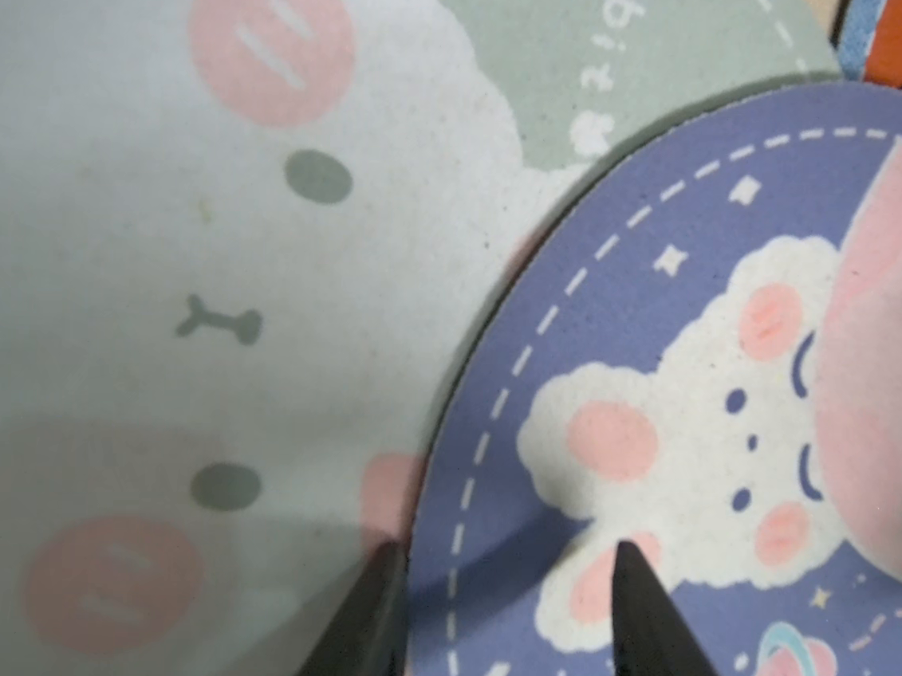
how far in front of the tool tip is the purple bunny coaster at (734,424), along the approach
In inches, please. Round it. Just the number.
=> 1
Should the end effector go left or right so it's aligned with the purple bunny coaster at (734,424)?
=> right
